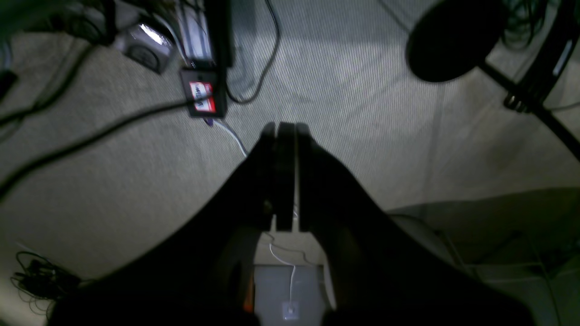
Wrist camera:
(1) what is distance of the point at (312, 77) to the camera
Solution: Around 31.3 centimeters.
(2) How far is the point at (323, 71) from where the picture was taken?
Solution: Around 30.7 centimeters.
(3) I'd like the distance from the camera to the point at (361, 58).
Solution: Around 29.8 centimeters.
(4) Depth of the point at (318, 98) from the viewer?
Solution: Around 33.2 centimeters.
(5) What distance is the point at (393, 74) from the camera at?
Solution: Around 31.2 centimeters.
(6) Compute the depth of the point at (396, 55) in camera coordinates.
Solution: Around 29.6 centimeters.
